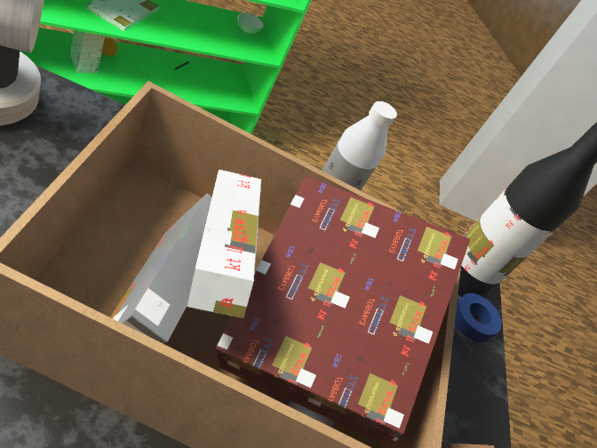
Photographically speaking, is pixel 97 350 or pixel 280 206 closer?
pixel 97 350

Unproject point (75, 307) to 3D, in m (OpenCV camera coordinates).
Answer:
(-0.172, 0.064, 0.479)

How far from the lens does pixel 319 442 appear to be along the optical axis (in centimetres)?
50.3

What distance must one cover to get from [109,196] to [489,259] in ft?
1.54

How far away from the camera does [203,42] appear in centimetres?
194.0

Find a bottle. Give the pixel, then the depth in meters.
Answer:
[536,205], 0.728 meters

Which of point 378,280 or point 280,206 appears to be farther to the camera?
point 280,206

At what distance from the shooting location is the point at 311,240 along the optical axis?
60.7cm

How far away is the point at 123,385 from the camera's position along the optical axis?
20.86 inches

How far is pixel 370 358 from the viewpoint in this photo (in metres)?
0.55

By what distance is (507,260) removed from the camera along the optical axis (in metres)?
0.79

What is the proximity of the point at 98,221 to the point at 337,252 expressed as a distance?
0.27 m

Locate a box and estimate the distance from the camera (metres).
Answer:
[227,247], 0.521 metres

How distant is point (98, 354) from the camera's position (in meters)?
0.51

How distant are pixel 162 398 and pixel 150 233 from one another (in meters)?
0.23

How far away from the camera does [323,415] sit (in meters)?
0.58

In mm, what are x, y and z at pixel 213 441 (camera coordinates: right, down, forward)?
(-75, 191, 549)

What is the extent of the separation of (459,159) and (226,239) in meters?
2.19
